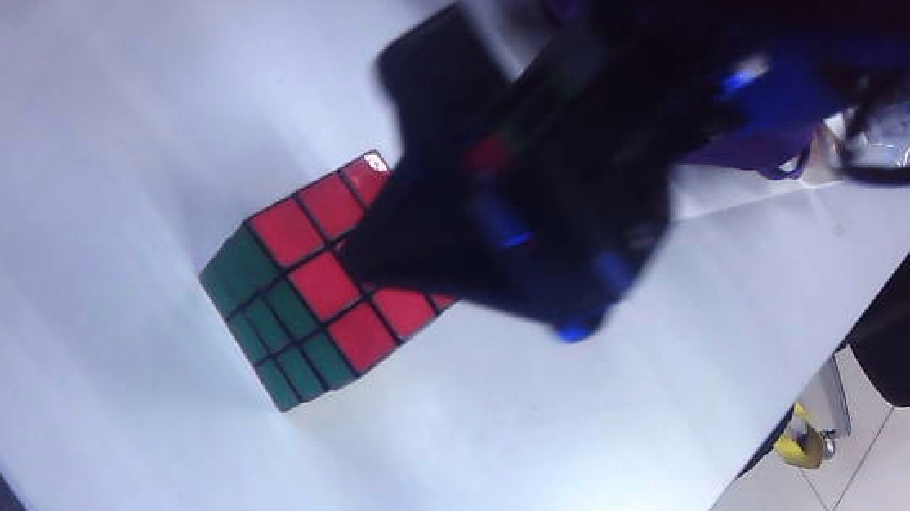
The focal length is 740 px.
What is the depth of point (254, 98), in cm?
29.4
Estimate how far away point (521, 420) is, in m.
0.319
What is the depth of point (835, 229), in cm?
49.7
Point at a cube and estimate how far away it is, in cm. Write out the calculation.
Location: (312, 328)
Endpoints: (280, 201), (374, 366)
Apparent size = sqrt((374 - 280)**2 + (366 - 201)**2) = 190 px
Physical size ~ 5.6 cm
Distance = focal length * physical size / apparent size = 740 * 5.6 / 190 = 21.8 cm
